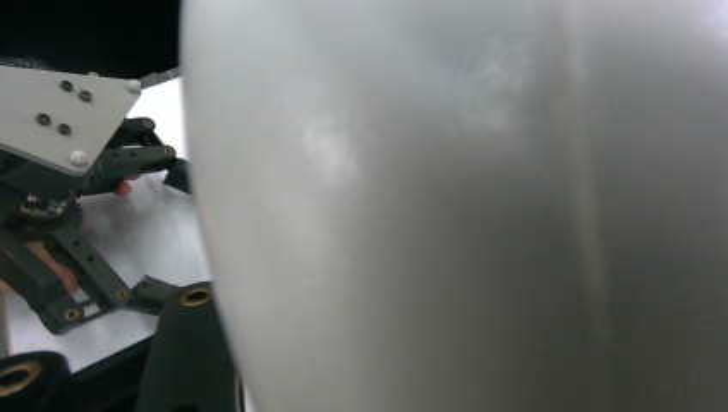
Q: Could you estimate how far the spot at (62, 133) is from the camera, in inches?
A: 6.0 inches
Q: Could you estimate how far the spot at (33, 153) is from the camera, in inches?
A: 5.6 inches
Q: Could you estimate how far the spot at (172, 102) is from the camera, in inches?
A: 13.5 inches
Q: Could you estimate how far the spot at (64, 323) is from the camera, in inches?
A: 6.8 inches
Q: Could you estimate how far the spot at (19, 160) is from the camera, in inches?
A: 6.1 inches
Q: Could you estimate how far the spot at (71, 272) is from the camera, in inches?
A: 7.4 inches
